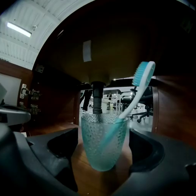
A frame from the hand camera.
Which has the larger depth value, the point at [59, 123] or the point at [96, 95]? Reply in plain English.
My answer is the point at [59, 123].
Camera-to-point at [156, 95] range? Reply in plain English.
That's 22.4 centimeters.
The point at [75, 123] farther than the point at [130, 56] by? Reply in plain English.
The point at [75, 123] is 32.4 centimeters farther back.
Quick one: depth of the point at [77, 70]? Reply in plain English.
Approximately 20.5 centimeters.
